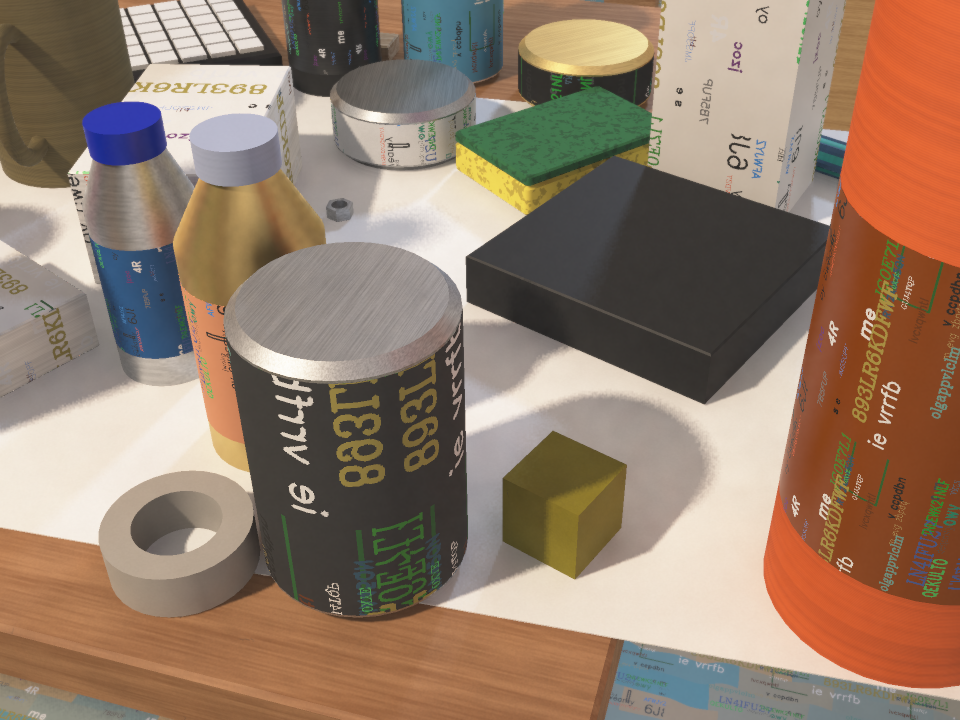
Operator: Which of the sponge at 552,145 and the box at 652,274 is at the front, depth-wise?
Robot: The box.
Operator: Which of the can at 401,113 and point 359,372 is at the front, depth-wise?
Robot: Point 359,372.
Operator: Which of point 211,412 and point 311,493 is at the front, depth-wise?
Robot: Point 311,493.
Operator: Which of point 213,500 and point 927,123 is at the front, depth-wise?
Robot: Point 927,123.
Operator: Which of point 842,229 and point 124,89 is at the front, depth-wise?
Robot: Point 842,229.
